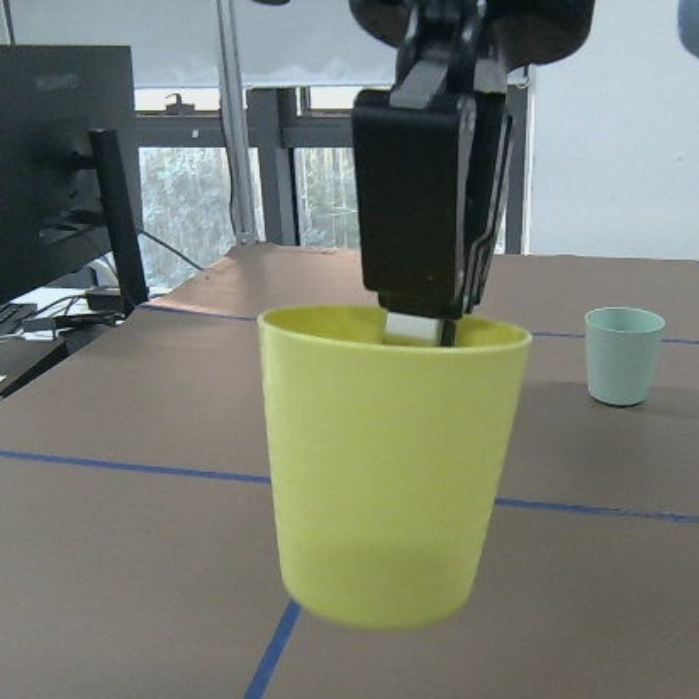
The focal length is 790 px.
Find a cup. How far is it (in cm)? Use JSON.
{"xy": [387, 433], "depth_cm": 21.6}
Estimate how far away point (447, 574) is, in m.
0.239
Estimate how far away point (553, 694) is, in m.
0.447
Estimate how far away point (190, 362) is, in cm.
90.9
